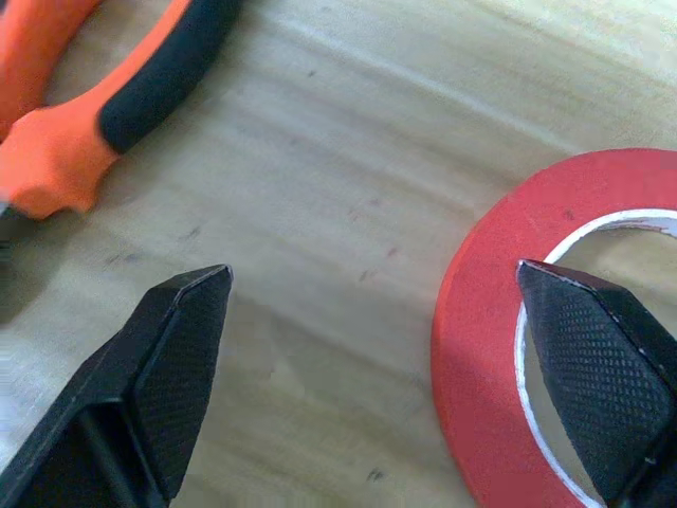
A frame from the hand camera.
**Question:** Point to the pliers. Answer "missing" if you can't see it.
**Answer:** (105,86)

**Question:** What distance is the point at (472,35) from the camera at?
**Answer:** about 0.129 m

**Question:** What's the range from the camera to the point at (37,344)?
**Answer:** about 0.107 m

